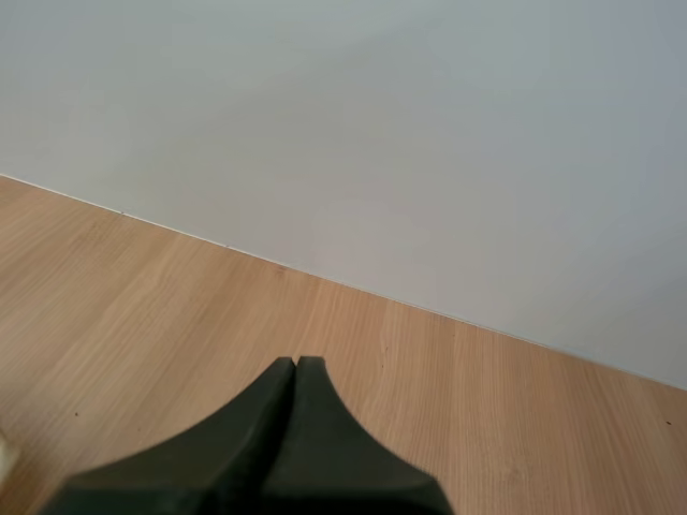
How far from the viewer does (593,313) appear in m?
0.437

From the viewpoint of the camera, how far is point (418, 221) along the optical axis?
41.2 cm

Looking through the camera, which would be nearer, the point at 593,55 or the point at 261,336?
the point at 593,55

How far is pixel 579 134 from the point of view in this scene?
0.323 meters

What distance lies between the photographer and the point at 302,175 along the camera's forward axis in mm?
408

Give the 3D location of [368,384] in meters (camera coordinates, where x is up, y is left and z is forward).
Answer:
(-0.118, -0.022, 0.401)

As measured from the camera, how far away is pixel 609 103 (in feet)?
0.996

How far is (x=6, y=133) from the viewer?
1.518 ft

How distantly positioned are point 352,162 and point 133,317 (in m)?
0.259

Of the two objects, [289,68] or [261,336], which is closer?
[289,68]

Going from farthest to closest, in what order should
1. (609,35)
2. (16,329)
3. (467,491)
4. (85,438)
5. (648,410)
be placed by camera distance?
(648,410) > (16,329) > (467,491) > (85,438) > (609,35)

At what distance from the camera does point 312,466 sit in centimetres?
5.8

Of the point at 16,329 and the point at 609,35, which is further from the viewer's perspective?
the point at 16,329

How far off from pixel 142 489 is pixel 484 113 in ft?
1.136

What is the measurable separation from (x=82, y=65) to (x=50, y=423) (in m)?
0.315

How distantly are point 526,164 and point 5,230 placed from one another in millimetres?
535

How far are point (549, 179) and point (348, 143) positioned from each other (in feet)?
0.579

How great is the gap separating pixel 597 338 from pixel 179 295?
45.6cm

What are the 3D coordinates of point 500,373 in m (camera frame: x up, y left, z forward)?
(-0.119, -0.164, 0.441)

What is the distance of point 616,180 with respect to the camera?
34.0cm

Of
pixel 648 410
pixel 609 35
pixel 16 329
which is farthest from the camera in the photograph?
pixel 648 410

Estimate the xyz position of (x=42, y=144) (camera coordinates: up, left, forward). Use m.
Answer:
(0.132, 0.340, 0.461)

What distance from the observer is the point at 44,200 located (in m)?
0.496
